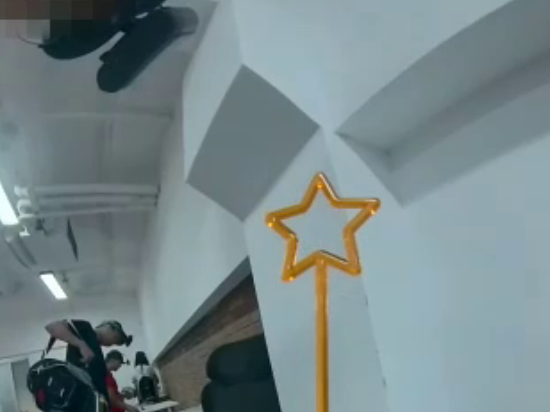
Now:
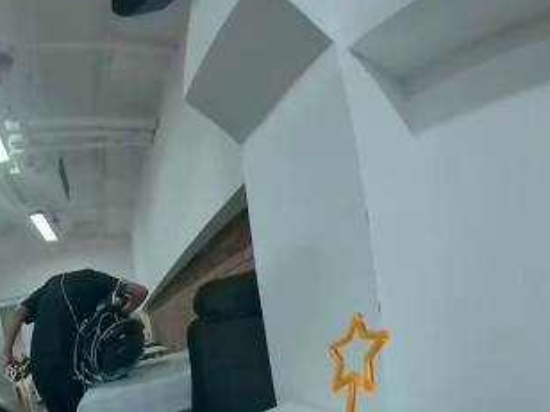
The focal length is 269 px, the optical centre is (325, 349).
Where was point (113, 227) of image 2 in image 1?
[121, 285]
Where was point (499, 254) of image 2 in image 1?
[491, 314]
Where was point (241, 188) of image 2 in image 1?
[245, 259]
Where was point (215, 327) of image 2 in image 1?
[228, 390]
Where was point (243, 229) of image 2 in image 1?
[249, 294]
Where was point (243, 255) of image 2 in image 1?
[251, 318]
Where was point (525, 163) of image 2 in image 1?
[508, 225]
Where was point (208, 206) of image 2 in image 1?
[213, 274]
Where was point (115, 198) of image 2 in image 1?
[122, 259]
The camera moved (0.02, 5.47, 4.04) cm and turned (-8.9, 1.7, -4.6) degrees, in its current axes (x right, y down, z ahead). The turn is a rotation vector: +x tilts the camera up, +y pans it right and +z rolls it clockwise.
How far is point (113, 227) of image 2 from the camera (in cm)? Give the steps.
Same point in image 1: (121, 285)
Lens distortion: too large to triangulate
Depth ≈ 366.5 cm
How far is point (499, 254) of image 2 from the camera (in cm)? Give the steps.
Same point in image 1: (491, 314)
Lens distortion: too large to triangulate
Depth ≈ 40.8 cm
